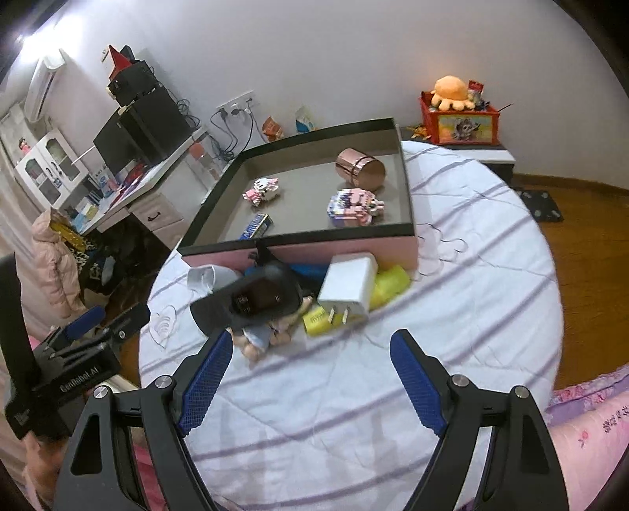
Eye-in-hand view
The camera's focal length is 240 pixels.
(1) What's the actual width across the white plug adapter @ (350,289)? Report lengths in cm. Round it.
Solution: 4 cm wide.
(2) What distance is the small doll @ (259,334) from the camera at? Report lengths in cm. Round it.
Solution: The small doll @ (259,334) sits about 21 cm away.
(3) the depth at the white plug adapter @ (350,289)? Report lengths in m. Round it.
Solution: 0.19 m from the camera.
